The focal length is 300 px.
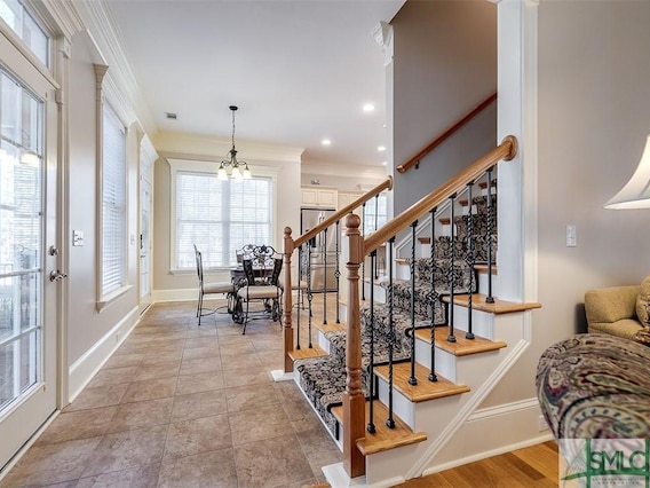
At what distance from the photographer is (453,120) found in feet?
9.30

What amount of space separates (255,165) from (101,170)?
338 centimetres

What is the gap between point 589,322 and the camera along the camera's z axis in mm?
1773

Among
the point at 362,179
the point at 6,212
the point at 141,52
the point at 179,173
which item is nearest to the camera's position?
the point at 6,212

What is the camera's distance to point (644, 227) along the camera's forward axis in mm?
2044

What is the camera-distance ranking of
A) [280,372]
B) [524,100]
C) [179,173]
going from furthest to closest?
[179,173], [280,372], [524,100]

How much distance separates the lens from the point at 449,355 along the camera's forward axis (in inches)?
60.7

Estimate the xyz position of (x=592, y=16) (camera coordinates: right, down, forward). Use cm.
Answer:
(155, -132, 185)

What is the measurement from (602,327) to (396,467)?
1353 mm

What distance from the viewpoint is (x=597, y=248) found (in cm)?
189

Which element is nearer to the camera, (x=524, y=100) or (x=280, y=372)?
(x=524, y=100)

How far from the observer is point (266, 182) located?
591 centimetres

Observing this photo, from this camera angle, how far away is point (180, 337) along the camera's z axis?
339 cm

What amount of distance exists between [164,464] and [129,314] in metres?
2.60

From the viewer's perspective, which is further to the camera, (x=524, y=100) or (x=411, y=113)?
(x=411, y=113)

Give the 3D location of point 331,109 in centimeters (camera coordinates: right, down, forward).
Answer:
(7, -190, 429)

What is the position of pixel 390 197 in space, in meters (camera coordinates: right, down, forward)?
(0.58, -0.41, 2.74)

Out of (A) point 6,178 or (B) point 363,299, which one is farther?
(B) point 363,299

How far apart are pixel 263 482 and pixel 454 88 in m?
3.27

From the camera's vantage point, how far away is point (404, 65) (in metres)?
2.65

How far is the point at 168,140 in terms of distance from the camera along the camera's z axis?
5177 mm

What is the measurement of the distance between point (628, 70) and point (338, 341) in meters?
2.50

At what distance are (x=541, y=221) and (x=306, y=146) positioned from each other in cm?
472
